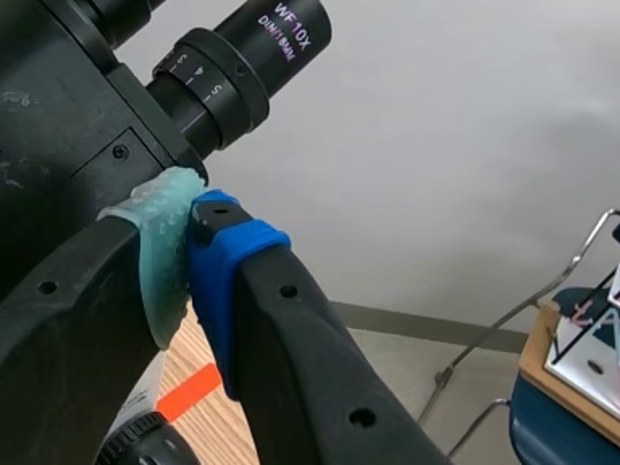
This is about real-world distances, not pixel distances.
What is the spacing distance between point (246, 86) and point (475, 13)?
3.143ft

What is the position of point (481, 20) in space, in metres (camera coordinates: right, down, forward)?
(0.281, -0.350, 1.051)

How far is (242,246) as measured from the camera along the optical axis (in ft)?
0.33

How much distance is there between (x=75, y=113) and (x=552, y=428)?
1013 millimetres

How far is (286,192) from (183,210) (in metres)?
1.21

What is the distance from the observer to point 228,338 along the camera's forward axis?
0.339ft

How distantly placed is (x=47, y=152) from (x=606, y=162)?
126.1 cm

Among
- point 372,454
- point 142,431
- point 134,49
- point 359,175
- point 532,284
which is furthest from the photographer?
point 532,284

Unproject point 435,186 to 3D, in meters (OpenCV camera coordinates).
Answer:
(0.250, -0.094, 1.304)

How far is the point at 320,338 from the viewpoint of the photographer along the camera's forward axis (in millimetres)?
80

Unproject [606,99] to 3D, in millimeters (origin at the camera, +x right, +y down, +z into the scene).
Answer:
(518, -235, 1147)

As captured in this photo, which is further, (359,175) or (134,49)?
(359,175)

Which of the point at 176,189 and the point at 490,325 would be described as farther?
the point at 490,325

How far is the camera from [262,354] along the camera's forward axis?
87mm

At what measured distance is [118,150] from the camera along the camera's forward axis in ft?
0.53

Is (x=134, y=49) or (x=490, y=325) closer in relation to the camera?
(x=134, y=49)

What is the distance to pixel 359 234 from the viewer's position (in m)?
1.40

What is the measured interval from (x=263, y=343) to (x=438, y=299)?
1.47 m

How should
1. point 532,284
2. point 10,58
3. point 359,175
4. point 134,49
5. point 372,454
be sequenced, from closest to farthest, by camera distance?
point 372,454 → point 10,58 → point 134,49 → point 359,175 → point 532,284

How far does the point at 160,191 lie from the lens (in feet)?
0.39

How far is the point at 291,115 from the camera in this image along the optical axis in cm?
118.8

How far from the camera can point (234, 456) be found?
0.47m

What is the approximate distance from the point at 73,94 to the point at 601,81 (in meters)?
1.14
